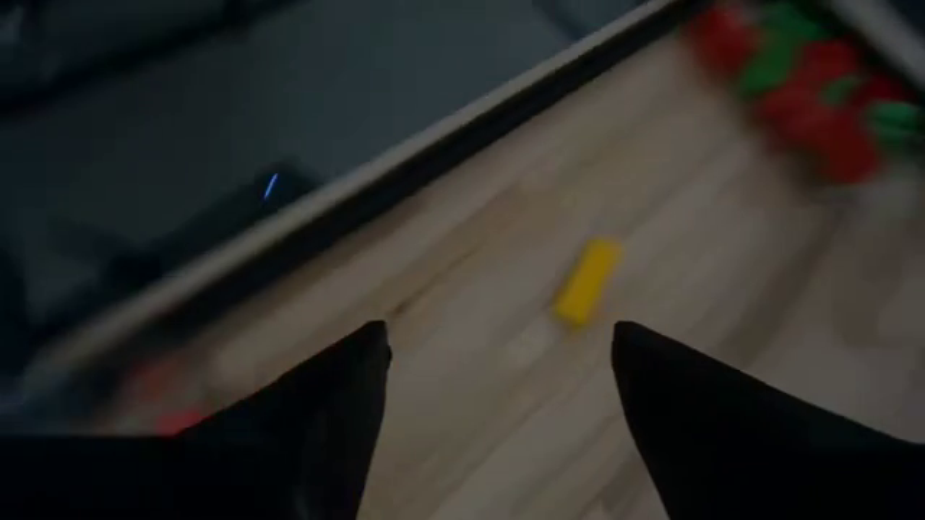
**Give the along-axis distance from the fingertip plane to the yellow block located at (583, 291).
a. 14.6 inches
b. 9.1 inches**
b.

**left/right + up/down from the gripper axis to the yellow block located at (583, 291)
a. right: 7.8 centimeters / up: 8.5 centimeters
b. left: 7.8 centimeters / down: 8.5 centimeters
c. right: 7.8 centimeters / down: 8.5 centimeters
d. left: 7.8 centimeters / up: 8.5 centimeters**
c.

